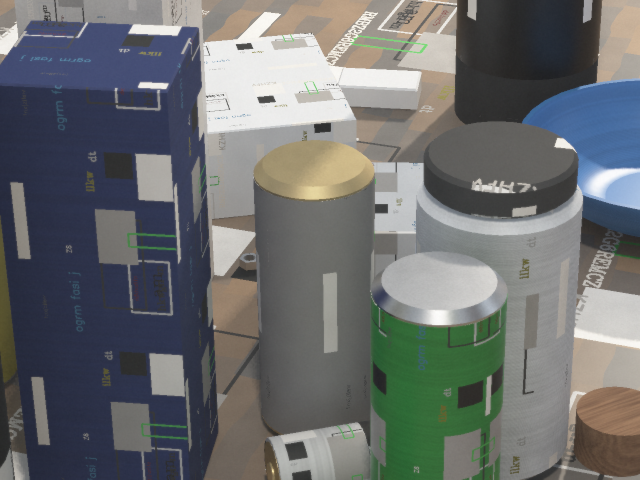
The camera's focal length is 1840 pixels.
Input: For the log: distance between the can at (314, 284) and the block at (381, 88)?
[1] 374 mm
[2] 607 mm
[3] 983 mm
Output: [1]
Input: When you look at this photo, can you tell me which of the two, the block at (381, 88) or the can at (314, 284), is positioned farther away from the camera that took it?
[1] the can
[2] the block
Output: [2]
Input: Could you figure out which of the point at (421, 230) and the point at (241, 244) is farther away?
[1] the point at (241, 244)
[2] the point at (421, 230)
Output: [1]
Input: Please report the distance between the lens and the point at (282, 444).
[1] 1627 mm
[2] 385 mm
[3] 791 mm
Output: [3]
Input: Quick one: the point at (0, 65) nearer the lens than the point at (294, 113)?
[1] No
[2] Yes
Output: [2]
Input: Tell me the distance from the viewpoint to the point at (170, 98).
[1] 3016 mm
[2] 1462 mm
[3] 343 mm
[4] 708 mm
Output: [4]
Input: Tell me how far into the scene the point at (582, 112) sits, measured from the camera.
[1] 1088 mm
[2] 2033 mm
Output: [1]
Input: The point at (294, 113) is how far from the point at (582, 112)?
[1] 39 mm
[2] 65 mm
[3] 108 mm
[4] 179 mm
Output: [4]
